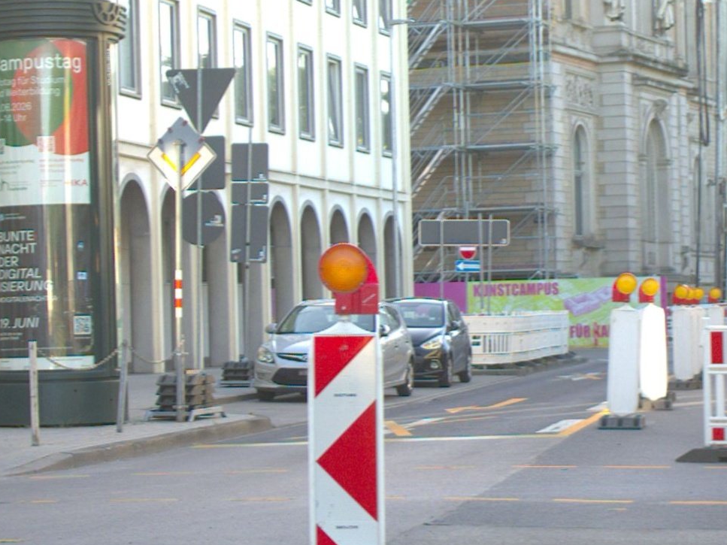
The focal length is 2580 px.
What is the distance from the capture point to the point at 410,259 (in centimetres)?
6962

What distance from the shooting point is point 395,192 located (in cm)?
6626

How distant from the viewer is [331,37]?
61.2m

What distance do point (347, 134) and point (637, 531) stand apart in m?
47.8

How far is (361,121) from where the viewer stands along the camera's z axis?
210 feet

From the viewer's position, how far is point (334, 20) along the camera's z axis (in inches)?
2412

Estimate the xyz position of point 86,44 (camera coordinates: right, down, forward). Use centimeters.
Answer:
(-287, -234, 2664)

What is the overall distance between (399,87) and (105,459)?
45.5 metres

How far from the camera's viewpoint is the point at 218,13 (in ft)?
171

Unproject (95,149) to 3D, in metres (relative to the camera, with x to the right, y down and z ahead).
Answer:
(-2.78, -1.26, 26.64)

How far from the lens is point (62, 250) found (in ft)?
87.1

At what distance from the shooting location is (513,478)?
18.5 metres

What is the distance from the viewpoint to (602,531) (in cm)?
1449

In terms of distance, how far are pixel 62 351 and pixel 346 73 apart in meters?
36.1

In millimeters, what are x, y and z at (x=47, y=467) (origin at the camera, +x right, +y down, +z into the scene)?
(-2596, 1588, 21149)
